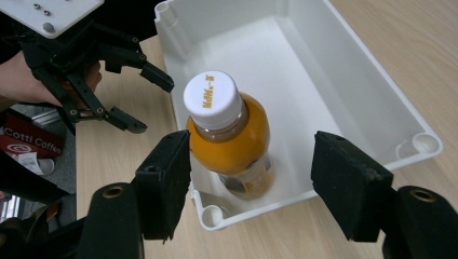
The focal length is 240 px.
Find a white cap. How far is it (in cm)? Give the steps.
Position in the image: (212, 97)
Edge pixels: (199, 74), (226, 126)
Apparent size = sqrt((226 - 199)^2 + (126 - 74)^2) = 59 px
Real size: about 3.2 cm
Depth = focal length * real size / apparent size = 240 * 3.2 / 59 = 13.0 cm
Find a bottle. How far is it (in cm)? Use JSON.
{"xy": [228, 123], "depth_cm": 13.0}
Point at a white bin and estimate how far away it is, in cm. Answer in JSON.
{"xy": [283, 43], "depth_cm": 34.9}
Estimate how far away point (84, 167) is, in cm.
32.2
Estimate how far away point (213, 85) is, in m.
0.125
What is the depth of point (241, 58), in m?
0.353
